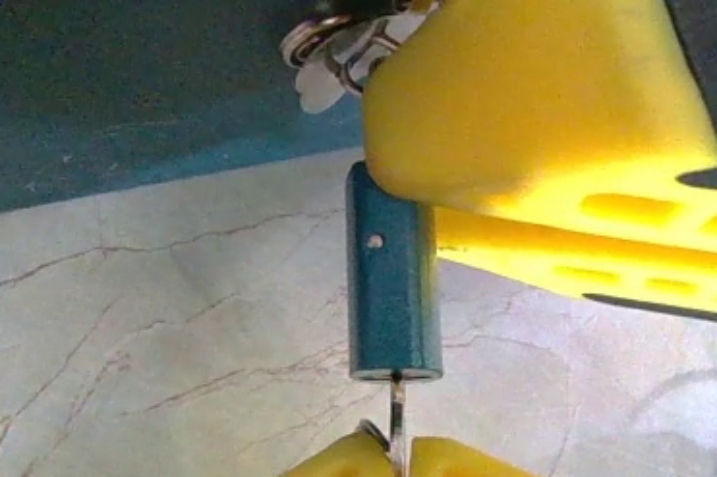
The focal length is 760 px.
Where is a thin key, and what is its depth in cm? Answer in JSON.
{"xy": [397, 414], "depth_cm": 9.1}
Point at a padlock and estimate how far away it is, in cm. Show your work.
Location: (395, 280)
Edges: (346, 273), (433, 269)
Span in the image = √((433 − 346)² + (273 − 269)²) = 87 px
True span ≈ 1.0 cm
Depth = focal length × true span ÷ span in the image = 760 × 1.0 ÷ 87 = 8.7 cm
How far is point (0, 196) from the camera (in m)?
0.097
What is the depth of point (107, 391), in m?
0.102
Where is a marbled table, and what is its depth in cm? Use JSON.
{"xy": [28, 389], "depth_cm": 9.5}
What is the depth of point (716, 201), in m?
0.067
